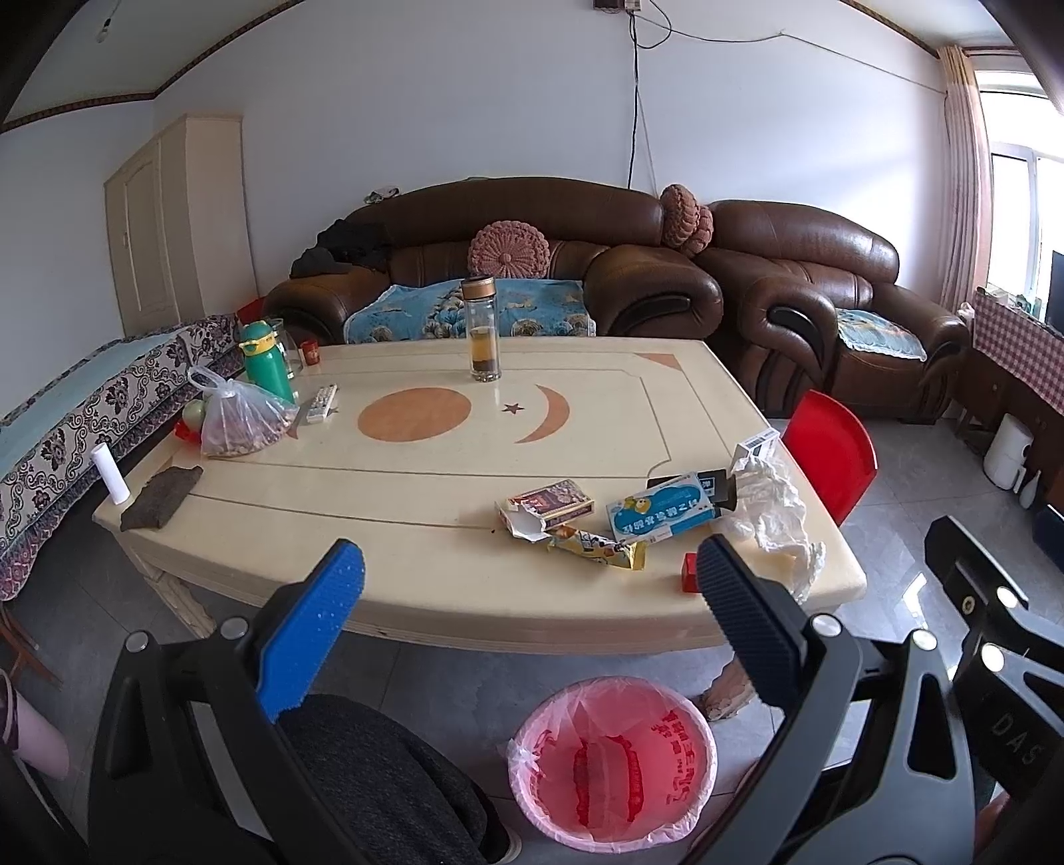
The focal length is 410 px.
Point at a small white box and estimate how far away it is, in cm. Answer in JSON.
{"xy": [755, 444], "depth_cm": 49.8}
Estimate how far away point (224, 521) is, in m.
0.470
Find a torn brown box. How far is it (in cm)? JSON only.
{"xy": [549, 504], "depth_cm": 47.2}
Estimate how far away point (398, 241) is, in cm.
189.0
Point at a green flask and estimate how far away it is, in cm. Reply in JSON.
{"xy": [266, 363], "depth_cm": 65.6}
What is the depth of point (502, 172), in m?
1.910
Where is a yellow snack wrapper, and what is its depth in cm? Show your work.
Position in the image: (599, 549)
Endpoints: (549, 536), (645, 558)
Size in the image = √((645 - 549)² + (558 - 536)²) = 98 px
Actual size ≈ 10.6 cm
Depth = focal length × actual size / size in the image = 410 × 10.6 / 98 = 44.3 cm
